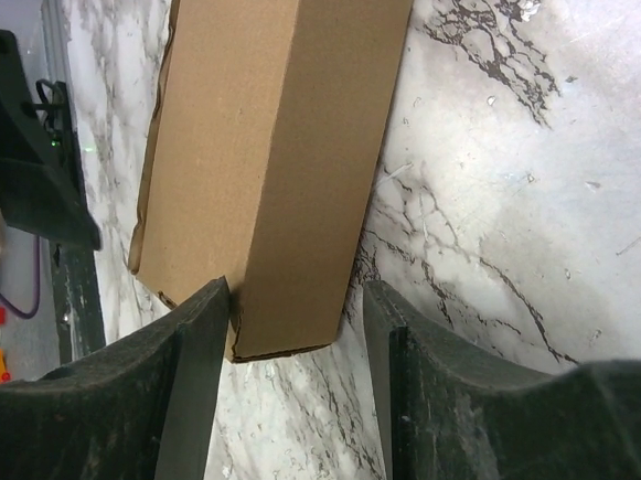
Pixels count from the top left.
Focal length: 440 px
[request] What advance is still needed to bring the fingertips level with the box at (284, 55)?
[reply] 51 mm
